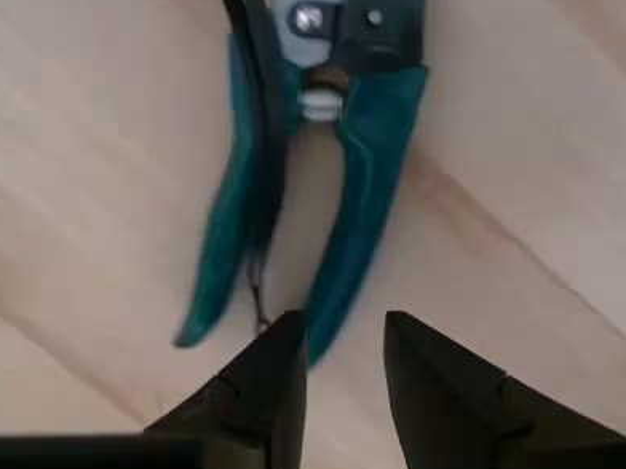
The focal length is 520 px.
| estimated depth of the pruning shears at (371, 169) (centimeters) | 13.6 |
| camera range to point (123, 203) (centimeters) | 15.7 |
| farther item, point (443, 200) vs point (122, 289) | point (122, 289) |
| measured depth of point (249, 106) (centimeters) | 13.6 |
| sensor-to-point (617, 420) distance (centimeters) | 15.9 |
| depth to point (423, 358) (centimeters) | 8.1 |
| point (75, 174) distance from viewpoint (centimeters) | 15.6 |
